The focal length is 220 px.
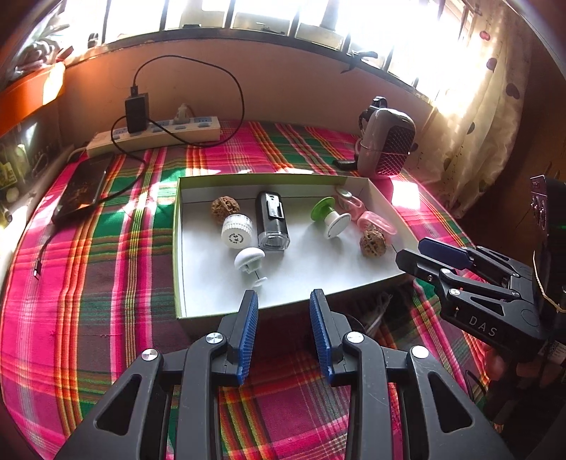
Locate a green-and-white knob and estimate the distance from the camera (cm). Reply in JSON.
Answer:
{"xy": [331, 218], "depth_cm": 21.9}

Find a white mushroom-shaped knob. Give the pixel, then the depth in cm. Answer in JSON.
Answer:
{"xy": [249, 258], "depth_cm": 16.6}

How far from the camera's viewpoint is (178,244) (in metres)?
0.17

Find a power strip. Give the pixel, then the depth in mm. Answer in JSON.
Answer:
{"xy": [156, 136], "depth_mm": 288}

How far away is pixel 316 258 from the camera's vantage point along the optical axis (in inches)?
8.31

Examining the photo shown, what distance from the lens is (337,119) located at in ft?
1.66

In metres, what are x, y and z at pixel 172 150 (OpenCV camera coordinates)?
(-0.180, -0.147, 0.302)

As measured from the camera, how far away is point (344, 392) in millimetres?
131

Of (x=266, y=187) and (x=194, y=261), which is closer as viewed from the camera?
(x=194, y=261)

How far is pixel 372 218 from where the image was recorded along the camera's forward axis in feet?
0.79

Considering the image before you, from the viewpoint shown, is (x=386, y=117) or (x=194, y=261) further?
(x=386, y=117)

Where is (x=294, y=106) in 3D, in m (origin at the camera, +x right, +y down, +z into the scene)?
(0.028, -0.320, 0.452)

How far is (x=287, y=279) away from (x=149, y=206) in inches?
6.78

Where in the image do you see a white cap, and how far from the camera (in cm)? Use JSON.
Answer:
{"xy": [237, 234], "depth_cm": 18.4}

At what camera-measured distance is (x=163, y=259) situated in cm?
17.4

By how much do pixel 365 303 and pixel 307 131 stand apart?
1.383 feet

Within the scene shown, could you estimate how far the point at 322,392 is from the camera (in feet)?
0.43

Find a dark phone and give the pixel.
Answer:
(83, 188)

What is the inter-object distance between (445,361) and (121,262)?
0.34 meters

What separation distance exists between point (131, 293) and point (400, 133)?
417 mm

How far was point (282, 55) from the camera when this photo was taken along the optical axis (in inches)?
13.53

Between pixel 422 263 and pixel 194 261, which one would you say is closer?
pixel 422 263
